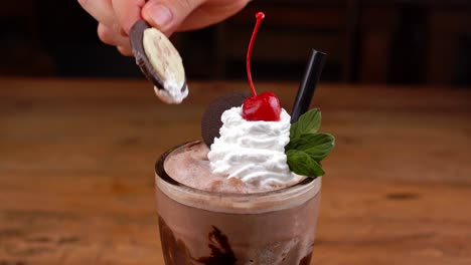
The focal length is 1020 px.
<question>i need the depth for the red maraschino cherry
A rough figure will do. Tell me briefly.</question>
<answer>From the lens, the red maraschino cherry is about 514 millimetres away.</answer>
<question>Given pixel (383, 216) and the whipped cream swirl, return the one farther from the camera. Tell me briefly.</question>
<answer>Looking at pixel (383, 216) and the whipped cream swirl, the one further back is pixel (383, 216).</answer>
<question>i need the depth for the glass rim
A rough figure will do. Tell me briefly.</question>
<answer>The estimated depth of the glass rim from the camera is 485 millimetres.</answer>
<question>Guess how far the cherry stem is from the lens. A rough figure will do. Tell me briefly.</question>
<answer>From where the picture was taken, the cherry stem is about 534 millimetres away.</answer>
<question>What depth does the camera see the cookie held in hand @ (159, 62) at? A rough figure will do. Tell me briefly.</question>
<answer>The cookie held in hand @ (159, 62) is at a depth of 500 millimetres.</answer>
